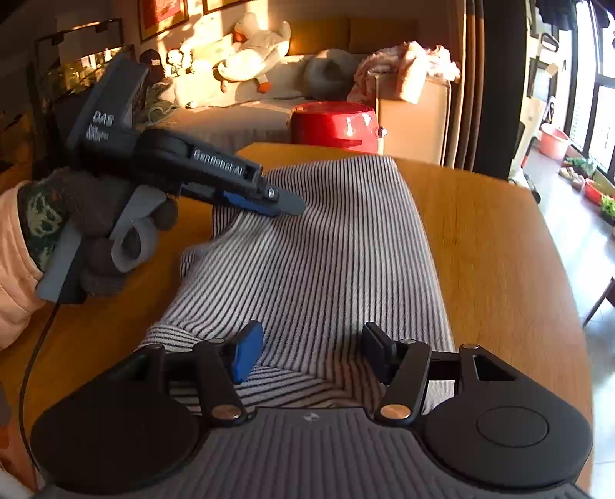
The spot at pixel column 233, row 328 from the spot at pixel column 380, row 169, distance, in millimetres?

184 mm

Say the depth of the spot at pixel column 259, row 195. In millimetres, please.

202 mm

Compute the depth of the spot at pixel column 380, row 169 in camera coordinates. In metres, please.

0.243 m

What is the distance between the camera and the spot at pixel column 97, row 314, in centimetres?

21.3 cm

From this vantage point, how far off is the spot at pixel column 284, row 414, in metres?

0.057 m

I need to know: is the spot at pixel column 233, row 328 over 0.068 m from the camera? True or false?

True

